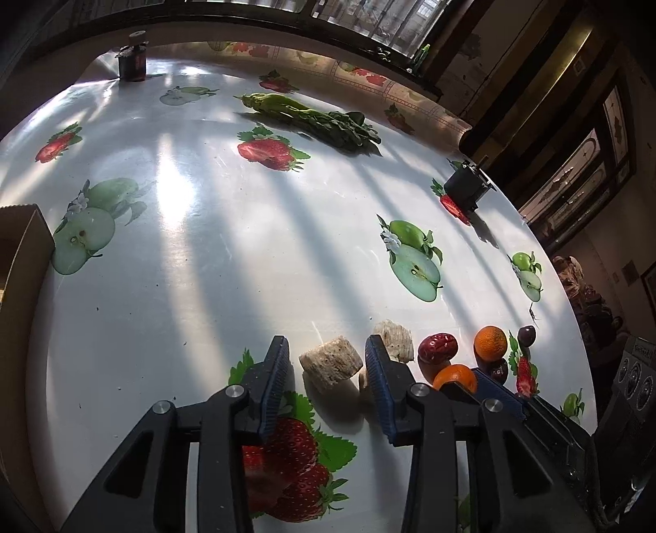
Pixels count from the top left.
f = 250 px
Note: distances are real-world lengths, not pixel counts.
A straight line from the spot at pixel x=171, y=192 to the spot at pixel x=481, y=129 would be 149cm long.
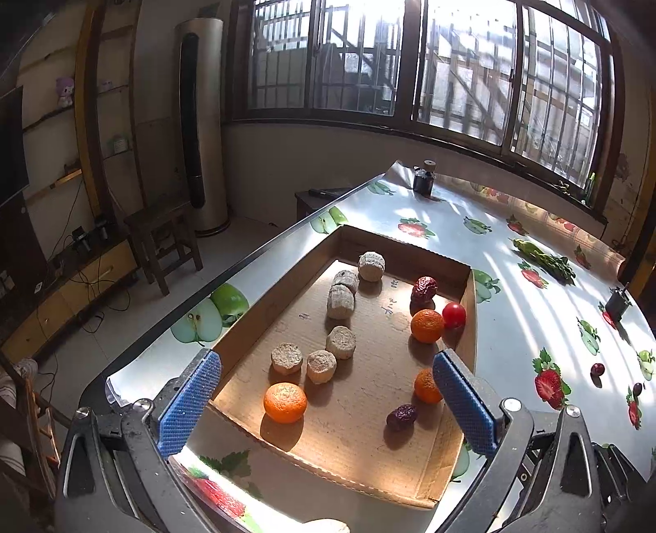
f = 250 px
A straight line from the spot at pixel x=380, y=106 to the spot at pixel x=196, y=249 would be 147cm long.
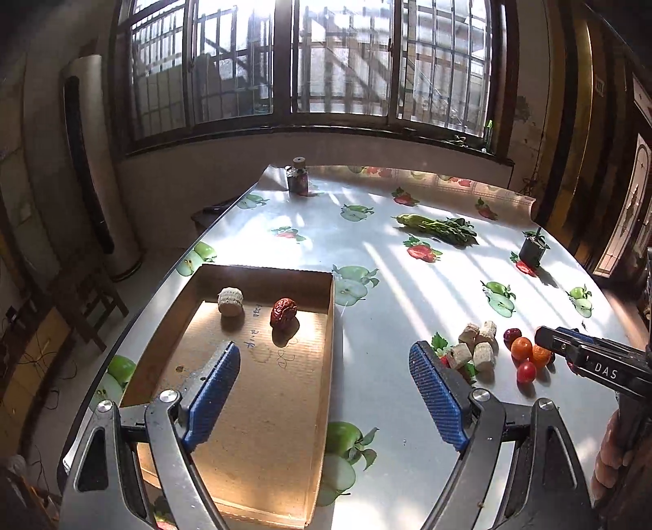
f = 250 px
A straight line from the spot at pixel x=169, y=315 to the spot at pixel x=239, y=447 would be 19cm long.
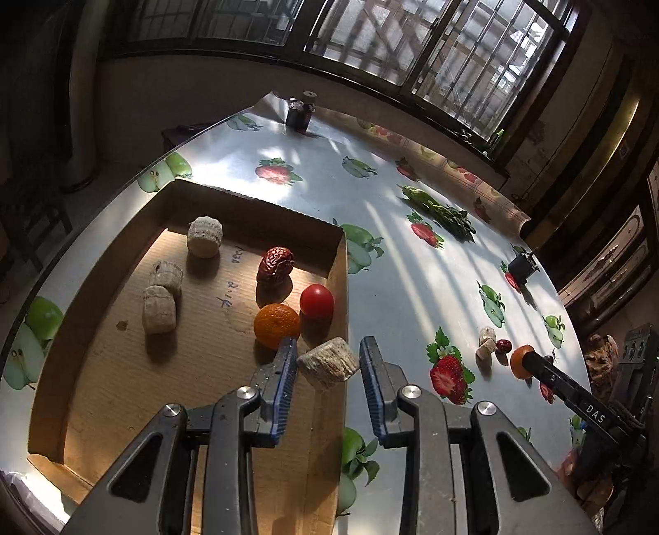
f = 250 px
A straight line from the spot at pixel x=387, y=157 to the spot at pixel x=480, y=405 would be 65cm long.
